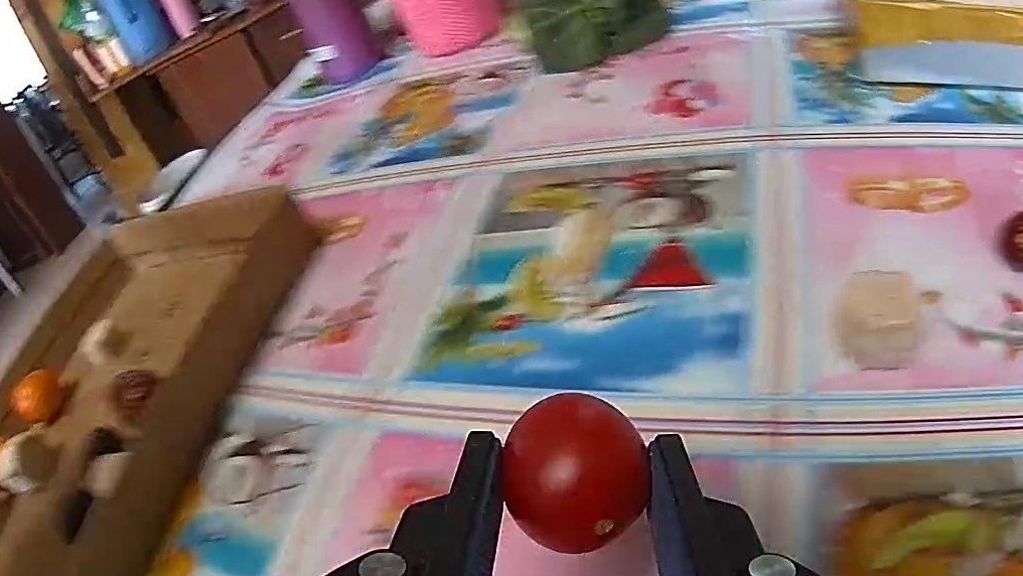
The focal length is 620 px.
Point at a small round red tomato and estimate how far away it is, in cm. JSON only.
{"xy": [574, 464], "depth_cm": 10.7}
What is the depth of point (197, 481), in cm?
21.4
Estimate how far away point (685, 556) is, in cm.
8.1
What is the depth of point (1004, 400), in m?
0.150
